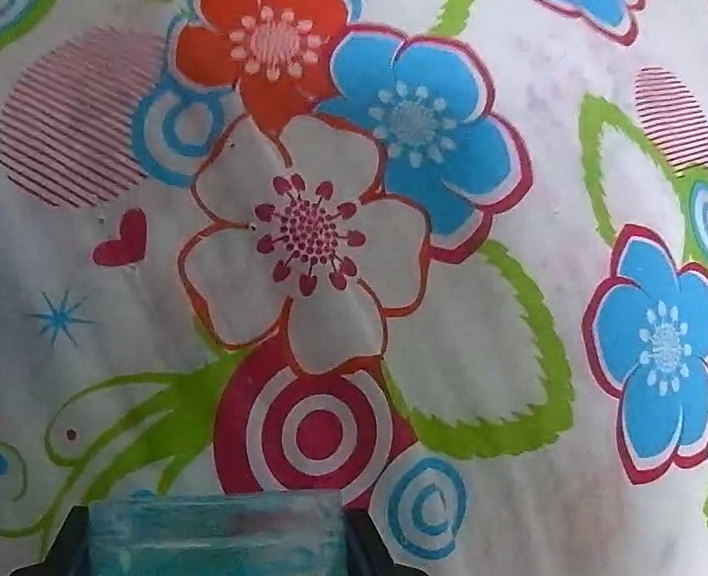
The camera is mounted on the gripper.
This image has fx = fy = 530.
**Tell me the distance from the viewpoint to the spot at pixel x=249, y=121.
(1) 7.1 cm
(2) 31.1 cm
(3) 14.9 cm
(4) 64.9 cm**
3

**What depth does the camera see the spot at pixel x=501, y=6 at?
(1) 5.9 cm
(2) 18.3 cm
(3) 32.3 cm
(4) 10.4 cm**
2

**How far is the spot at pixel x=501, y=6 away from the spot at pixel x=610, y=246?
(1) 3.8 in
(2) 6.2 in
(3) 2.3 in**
1

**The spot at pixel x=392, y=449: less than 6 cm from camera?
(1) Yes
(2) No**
2

